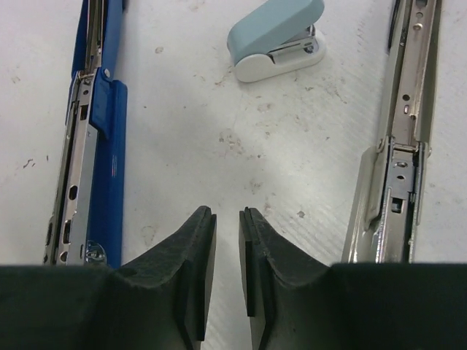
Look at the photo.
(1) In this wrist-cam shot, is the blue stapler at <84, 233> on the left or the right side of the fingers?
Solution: Left.
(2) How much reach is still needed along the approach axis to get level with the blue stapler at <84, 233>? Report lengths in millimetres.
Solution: 9mm.
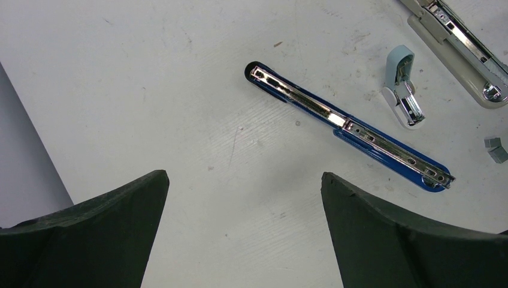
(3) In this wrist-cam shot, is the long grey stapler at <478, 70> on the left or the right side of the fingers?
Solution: Right.
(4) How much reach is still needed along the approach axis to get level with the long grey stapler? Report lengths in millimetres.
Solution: 177mm.
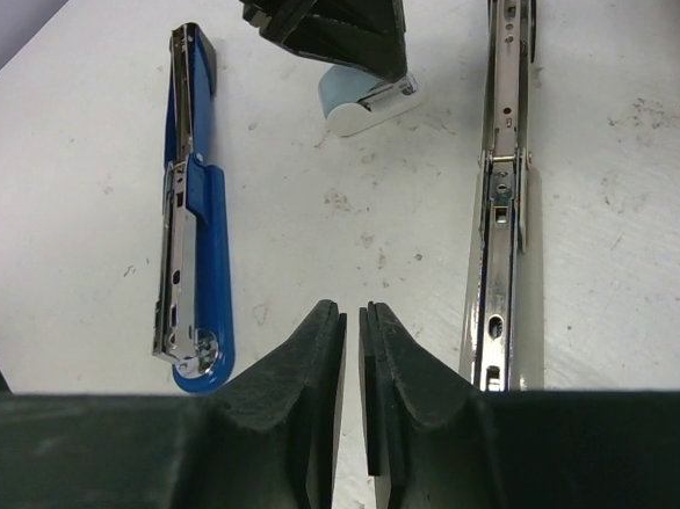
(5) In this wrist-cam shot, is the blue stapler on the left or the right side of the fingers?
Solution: Left.
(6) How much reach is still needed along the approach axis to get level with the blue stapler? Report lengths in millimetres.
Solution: 62mm.
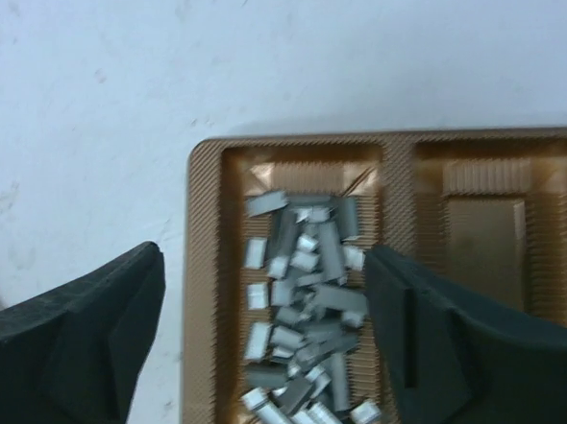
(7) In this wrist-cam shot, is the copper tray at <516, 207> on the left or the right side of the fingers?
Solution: Right.
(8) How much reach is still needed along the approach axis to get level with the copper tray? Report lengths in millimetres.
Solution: 76mm.
